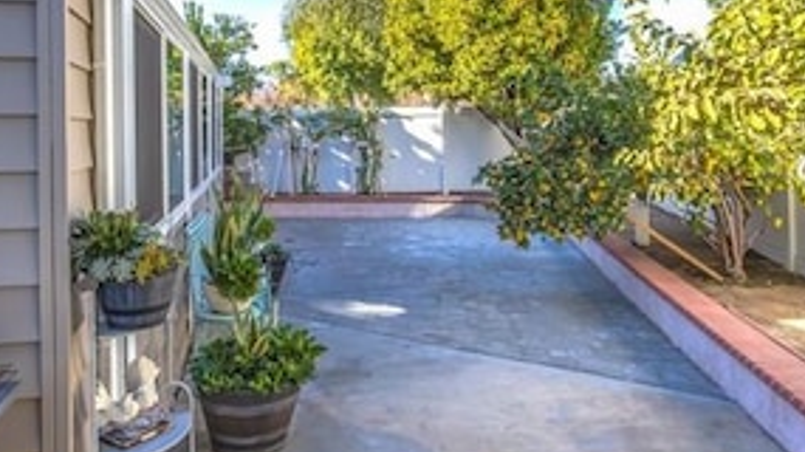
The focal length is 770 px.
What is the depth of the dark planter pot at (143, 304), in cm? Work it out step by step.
Edges: (96, 298), (180, 282)
Real size ≈ 28.8 cm
Apparent size = √((180 − 96)² + (298 − 282)²) = 86 px
Distance = focal length × real size / apparent size = 770 × 28.8 / 86 = 257.9 cm
